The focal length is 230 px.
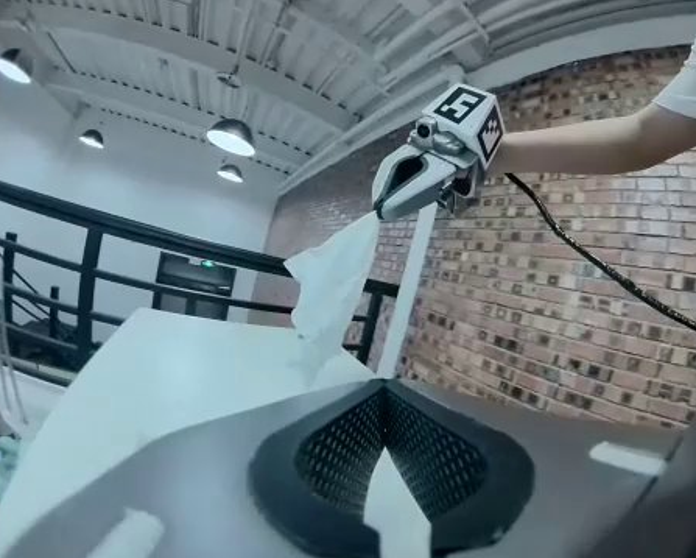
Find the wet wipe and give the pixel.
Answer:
(330, 284)

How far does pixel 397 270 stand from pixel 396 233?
0.296 metres

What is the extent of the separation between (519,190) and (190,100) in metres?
4.885

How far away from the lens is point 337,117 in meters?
2.677

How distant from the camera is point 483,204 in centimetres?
107.6

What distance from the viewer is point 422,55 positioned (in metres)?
1.204

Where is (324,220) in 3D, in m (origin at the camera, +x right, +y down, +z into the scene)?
(-0.301, -0.727, 2.902)

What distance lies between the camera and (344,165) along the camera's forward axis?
2.769 metres

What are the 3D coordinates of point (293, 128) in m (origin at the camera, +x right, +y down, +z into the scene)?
(-0.994, -2.535, 3.592)

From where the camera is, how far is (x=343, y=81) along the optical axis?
2.196 metres

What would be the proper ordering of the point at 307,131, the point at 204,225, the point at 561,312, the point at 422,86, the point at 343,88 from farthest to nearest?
1. the point at 204,225
2. the point at 307,131
3. the point at 343,88
4. the point at 422,86
5. the point at 561,312

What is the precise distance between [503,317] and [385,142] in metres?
1.956

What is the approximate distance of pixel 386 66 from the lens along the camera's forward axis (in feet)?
5.225

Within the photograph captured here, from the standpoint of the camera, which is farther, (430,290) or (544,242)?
(430,290)

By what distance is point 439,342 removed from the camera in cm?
117.4

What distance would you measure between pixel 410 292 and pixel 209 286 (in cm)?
605.8

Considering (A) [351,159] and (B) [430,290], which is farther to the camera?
(A) [351,159]

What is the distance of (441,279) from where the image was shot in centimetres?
124.4
